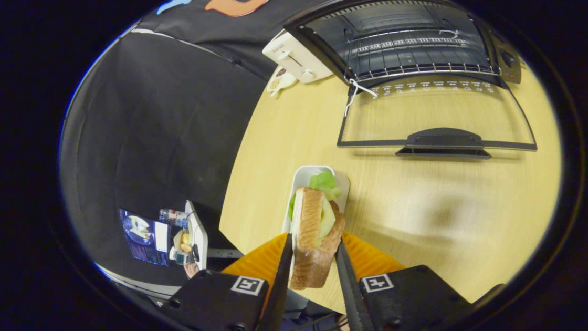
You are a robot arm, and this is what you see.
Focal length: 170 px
Input: What's the distance from my viewpoint to the sandwich at (x=314, y=233)? No need to be exact.
Output: 4 in
Input: Need to know the nearer one: the point at (x=307, y=115) or the point at (x=175, y=106).
Output: the point at (x=307, y=115)
Input: Please report the distance between the lens and the point at (x=371, y=152). No need to be exact.
Output: 9 in
Input: Can you tell how far the point at (x=442, y=182) is from the camera? No need to be exact.
Output: 6 in
Input: Less than 3 in from the camera: is that where the point at (x=407, y=264) is? Write 1 for yes and 0 for no.
Output: 0
Input: Guess how far the point at (x=378, y=136) is from the lens. No need to be exact.
Output: 9 in
